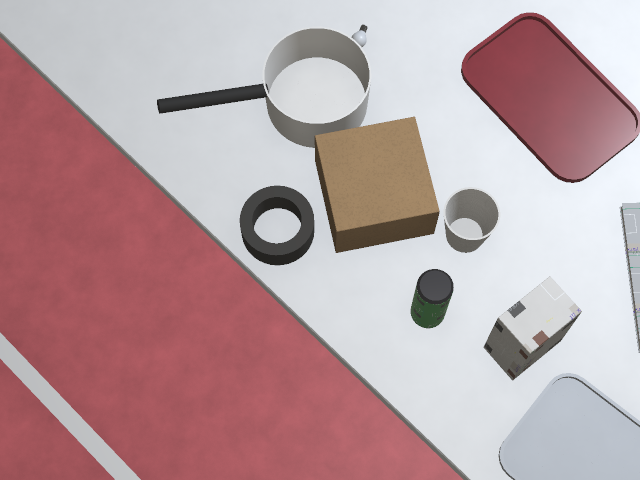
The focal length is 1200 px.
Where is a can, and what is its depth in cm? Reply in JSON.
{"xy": [431, 298], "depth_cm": 170.8}
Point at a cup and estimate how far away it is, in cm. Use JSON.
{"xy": [470, 218], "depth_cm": 188.7}
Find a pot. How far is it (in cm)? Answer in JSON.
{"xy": [302, 86], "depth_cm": 196.8}
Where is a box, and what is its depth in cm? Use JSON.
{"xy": [531, 328], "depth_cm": 166.5}
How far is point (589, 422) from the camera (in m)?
1.779
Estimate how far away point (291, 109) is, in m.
1.954
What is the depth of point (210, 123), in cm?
195.0
